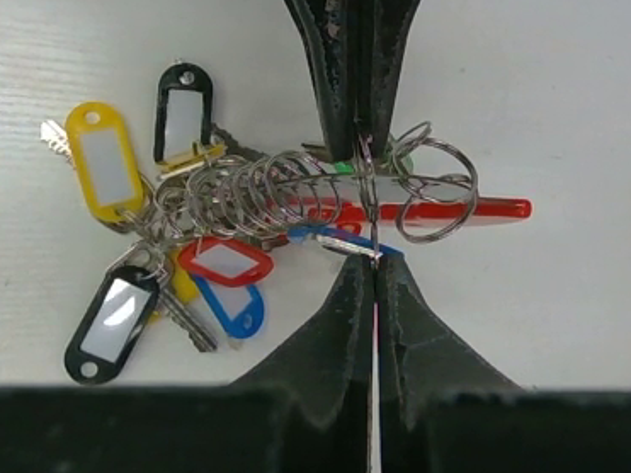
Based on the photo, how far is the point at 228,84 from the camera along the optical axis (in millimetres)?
289

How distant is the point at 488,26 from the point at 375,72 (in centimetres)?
23.1

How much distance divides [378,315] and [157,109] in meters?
0.195

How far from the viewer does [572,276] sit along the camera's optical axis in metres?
0.340

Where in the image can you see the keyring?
[473, 189]

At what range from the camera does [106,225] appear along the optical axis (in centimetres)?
27.0

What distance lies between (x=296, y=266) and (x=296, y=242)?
0.41 inches

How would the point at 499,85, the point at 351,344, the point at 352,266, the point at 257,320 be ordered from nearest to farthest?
the point at 351,344 < the point at 352,266 < the point at 257,320 < the point at 499,85

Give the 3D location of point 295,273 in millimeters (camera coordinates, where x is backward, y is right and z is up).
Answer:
(-295, -8, -16)

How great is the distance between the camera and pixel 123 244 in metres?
0.273

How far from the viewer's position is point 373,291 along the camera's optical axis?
0.387 ft

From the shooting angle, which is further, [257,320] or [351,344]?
[257,320]

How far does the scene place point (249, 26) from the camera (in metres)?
0.293

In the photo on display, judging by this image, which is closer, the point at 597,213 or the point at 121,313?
the point at 121,313

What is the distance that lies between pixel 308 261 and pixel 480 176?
0.099 m

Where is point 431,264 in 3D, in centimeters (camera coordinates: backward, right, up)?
(-31.5, 5.5, -1.3)

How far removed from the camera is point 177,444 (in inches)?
1.32

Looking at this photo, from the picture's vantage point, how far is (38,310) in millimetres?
263
